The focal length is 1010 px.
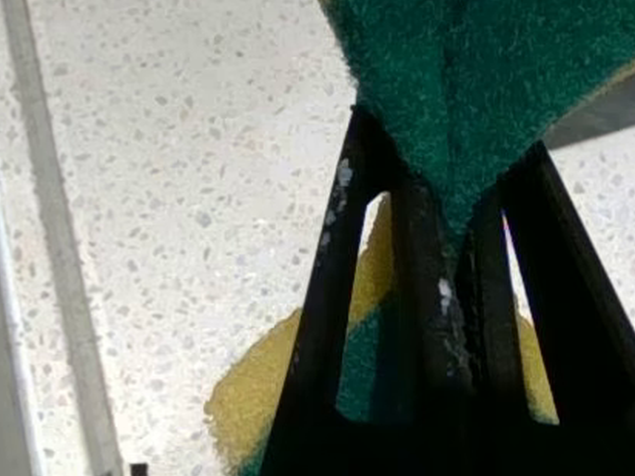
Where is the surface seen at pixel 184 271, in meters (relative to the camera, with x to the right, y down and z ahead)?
(-0.042, 0.010, 0.323)

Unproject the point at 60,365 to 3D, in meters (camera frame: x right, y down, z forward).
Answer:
(-0.073, 0.036, 0.291)

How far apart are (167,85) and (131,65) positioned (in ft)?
0.05

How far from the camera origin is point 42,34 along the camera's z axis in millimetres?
354

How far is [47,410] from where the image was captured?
0.933 feet

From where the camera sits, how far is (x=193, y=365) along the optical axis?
1.027 feet

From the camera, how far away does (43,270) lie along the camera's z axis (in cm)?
30.4

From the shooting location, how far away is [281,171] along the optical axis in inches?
13.11

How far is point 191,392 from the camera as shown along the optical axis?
31.1 centimetres

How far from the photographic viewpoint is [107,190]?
1.090ft

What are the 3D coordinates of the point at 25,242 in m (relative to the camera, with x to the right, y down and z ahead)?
(-0.088, 0.001, 0.307)

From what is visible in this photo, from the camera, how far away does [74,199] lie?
1.087 ft

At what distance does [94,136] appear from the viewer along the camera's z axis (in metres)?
0.34
